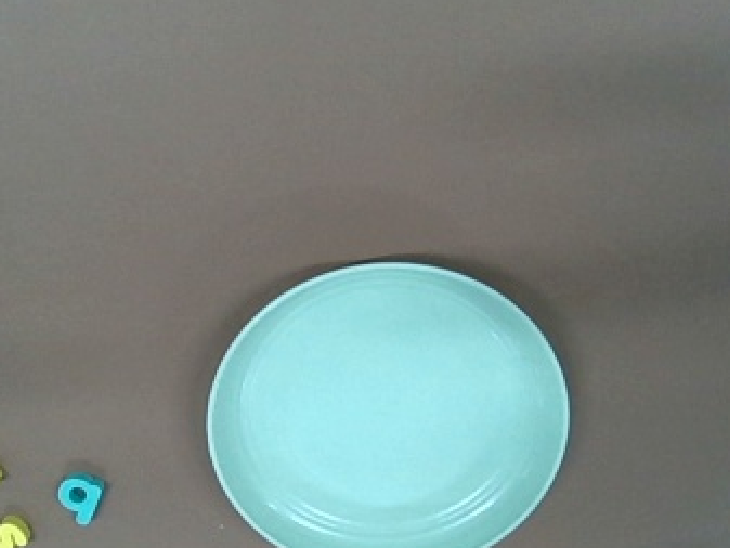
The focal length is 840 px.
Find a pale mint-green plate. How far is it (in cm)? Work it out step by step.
Position in the image: (386, 419)
Edges: (209, 419), (568, 419)
Apparent size = 568 - 209 = 359 px
Real size ≈ 19.7 cm
Distance = focal length × real size / apparent size = 840 × 19.7 / 359 = 46.1 cm
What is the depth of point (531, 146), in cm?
41.9
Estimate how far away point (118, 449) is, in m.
0.50
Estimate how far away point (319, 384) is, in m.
0.47
